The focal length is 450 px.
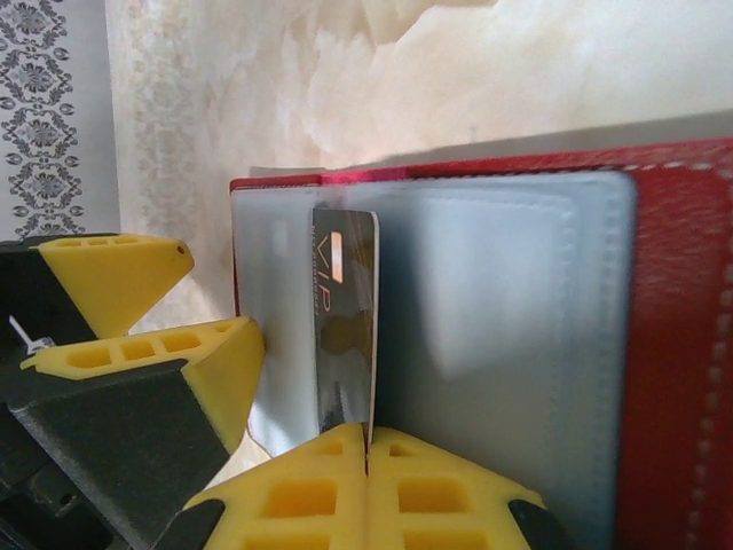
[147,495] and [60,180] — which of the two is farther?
[60,180]

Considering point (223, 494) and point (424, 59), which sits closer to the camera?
point (223, 494)

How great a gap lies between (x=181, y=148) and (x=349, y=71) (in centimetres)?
18.0

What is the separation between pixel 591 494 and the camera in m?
0.066

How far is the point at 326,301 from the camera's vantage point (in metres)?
0.113

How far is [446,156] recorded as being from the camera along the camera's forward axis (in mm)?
88

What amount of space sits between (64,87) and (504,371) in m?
0.622

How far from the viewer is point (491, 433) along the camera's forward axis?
79mm

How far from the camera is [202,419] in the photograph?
0.406 ft

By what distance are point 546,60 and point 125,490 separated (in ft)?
0.443

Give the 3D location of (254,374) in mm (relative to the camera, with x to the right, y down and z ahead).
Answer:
(-36, 31, 147)

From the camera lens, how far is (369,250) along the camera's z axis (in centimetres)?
9.0

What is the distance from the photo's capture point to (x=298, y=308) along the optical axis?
0.135m

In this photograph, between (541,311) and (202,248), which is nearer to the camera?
(541,311)

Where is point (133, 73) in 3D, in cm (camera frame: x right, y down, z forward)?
(-19.3, -17.0, 36.8)

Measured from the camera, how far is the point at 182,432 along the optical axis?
0.121m

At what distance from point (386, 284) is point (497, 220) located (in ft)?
0.106

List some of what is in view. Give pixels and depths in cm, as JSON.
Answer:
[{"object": "credit card", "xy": [345, 322], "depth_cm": 10.4}, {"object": "card holder", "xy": [676, 345], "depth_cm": 5.4}]
